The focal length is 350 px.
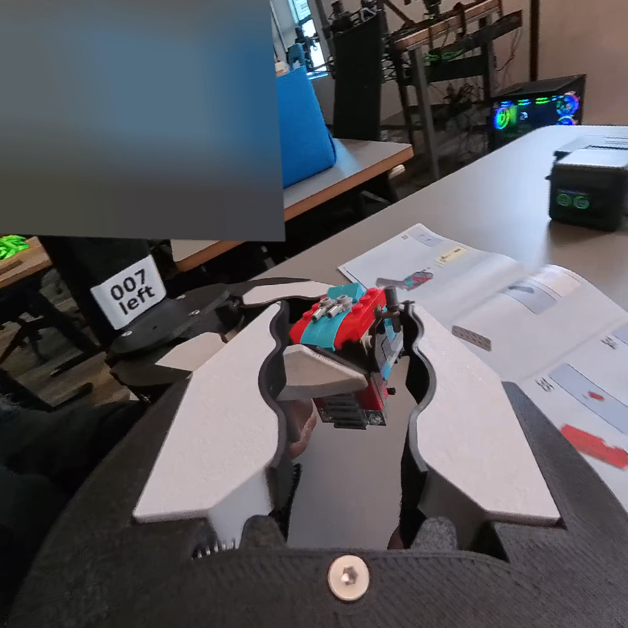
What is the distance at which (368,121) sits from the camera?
4.169 ft

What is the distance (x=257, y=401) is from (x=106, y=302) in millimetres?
154

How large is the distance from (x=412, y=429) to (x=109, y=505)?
0.061 m

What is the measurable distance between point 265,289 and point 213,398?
12.4 centimetres

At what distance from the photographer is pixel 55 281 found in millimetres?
4353

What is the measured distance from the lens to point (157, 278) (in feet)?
0.751

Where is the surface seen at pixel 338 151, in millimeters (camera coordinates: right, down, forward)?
(101, -581, 1307)

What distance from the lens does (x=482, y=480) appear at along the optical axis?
0.063m

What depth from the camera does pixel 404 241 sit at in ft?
1.476

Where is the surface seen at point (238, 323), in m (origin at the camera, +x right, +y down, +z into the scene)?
(-0.043, 0.007, 0.212)

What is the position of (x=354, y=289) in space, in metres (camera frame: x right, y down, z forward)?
(0.018, -0.010, 0.148)

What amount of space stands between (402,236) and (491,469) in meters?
0.425

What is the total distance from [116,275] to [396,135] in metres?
4.132

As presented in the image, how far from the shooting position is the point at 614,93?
7.145 feet

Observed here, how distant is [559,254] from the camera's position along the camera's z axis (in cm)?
32.0

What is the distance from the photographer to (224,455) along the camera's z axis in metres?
0.072

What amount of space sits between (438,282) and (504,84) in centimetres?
323.5

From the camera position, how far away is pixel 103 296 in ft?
0.656
